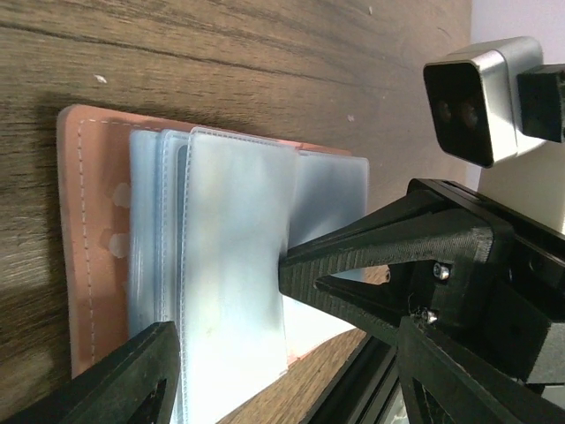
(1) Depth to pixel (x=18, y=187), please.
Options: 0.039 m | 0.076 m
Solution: 0.076 m
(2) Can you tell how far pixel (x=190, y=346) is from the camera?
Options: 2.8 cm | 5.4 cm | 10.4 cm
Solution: 10.4 cm
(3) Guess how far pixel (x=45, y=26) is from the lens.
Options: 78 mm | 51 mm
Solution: 78 mm
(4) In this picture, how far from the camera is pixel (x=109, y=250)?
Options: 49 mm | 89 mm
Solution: 89 mm
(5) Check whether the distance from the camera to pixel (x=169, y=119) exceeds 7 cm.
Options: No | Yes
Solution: Yes
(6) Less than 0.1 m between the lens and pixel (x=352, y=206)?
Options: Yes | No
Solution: No
